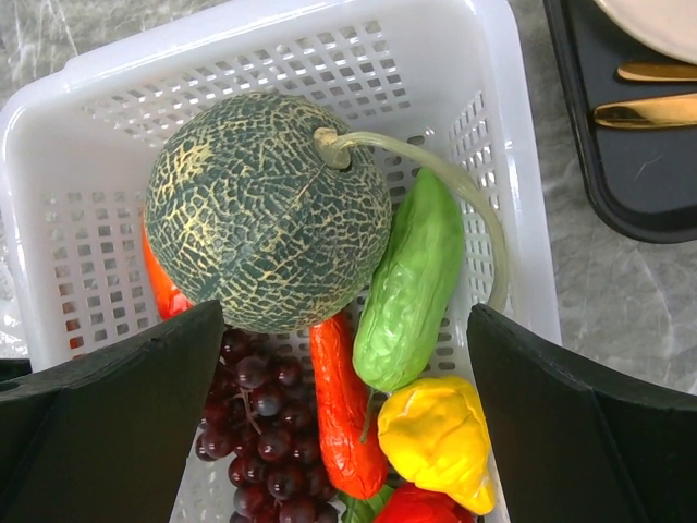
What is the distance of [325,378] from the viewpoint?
266mm

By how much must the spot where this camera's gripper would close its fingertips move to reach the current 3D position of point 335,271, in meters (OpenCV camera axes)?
(-0.004, -0.013, 0.036)

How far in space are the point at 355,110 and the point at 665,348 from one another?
0.225 meters

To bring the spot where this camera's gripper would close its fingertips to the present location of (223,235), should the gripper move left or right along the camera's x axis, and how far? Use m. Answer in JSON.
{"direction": "left", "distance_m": 0.047}

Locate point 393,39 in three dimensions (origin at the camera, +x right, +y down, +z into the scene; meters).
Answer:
(0.016, -0.096, 0.186)

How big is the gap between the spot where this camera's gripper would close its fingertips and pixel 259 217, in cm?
5.0

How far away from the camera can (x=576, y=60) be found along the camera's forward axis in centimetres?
23.4

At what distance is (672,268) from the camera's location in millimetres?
238

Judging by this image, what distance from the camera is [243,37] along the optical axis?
0.183m

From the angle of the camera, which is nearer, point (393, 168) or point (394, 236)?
point (394, 236)

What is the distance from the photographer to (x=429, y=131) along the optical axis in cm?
25.8

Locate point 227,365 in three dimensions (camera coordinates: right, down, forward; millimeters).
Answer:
(-85, 69, 278)

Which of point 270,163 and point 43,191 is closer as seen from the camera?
point 270,163

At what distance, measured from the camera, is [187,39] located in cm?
18.6

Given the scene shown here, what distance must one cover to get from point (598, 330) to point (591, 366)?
188 millimetres

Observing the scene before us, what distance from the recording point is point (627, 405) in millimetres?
61

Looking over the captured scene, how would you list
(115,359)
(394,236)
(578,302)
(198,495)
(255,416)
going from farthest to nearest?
(198,495)
(255,416)
(578,302)
(394,236)
(115,359)

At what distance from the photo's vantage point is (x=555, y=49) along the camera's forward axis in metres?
0.225

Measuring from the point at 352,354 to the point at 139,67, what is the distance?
0.192 m

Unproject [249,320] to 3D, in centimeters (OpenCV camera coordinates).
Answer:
(-4.8, 2.8, 19.4)

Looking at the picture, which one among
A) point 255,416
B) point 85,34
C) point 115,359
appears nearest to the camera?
point 115,359

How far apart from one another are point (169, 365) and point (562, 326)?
8.96 inches

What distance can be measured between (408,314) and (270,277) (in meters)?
0.089

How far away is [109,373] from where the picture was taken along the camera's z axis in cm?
8.4

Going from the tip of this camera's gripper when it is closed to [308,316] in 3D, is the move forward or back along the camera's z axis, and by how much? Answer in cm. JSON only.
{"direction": "forward", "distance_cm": 4.8}

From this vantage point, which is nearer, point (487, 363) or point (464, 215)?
point (487, 363)

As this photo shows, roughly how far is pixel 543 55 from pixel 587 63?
0.94 inches
